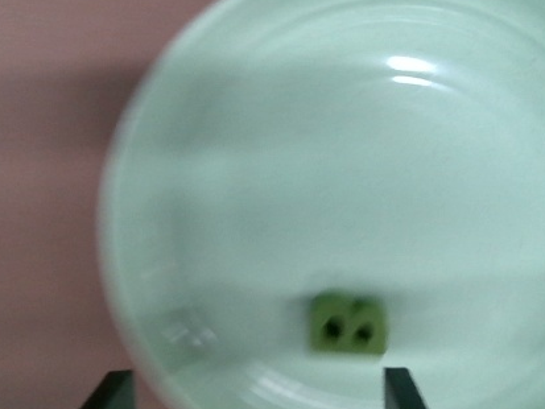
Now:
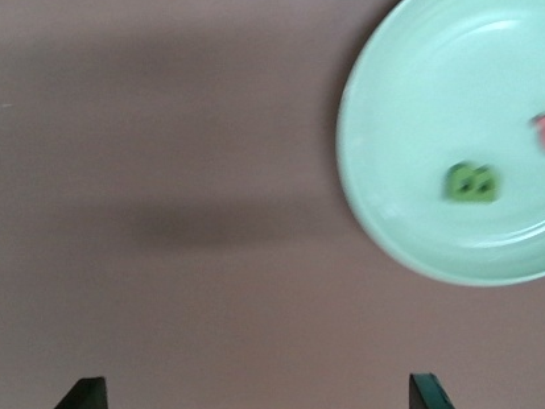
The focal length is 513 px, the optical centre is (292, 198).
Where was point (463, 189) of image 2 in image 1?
[330, 332]
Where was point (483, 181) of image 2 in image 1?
[361, 323]
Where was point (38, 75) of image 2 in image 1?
out of view
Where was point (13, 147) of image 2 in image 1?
out of view
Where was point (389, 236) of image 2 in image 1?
[203, 405]
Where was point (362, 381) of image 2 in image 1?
out of view
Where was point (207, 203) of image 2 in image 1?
out of view
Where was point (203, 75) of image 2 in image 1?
out of view
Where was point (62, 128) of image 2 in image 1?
out of view
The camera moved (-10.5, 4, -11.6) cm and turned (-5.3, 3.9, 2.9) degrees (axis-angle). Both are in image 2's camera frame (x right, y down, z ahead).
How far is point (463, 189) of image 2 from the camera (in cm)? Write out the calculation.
Match in image 1: (330, 332)
Lens distortion: small
Without the rotation = (330, 332) rotated by (5.3, -3.9, -2.9) degrees = (300, 281)
Disparity in x = 300 - 463 = -163 px
Pixels from centre = 300 - 292 = 8 px
Depth = (focal length * move right - pixels from centre * move ahead) / disparity = (513 * (-10.5) - 8 * (-11.6)) / (-163) = (-5386.5 - (-92.8)) / (-163) = -5293.7 / (-163) = 32.5 cm
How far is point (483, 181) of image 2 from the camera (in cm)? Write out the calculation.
Match in image 1: (361, 323)
Lens distortion: small
Without the rotation = (361, 323) rotated by (5.3, -3.9, -2.9) degrees = (330, 270)
Disparity in x = 330 - 483 = -153 px
Pixels from centre = 330 - 292 = 38 px
Depth = (focal length * move right - pixels from centre * move ahead) / disparity = (513 * (-10.5) - 38 * (-11.6)) / (-153) = (-5386.5 - (-440.8)) / (-153) = -4945.7 / (-153) = 32.3 cm
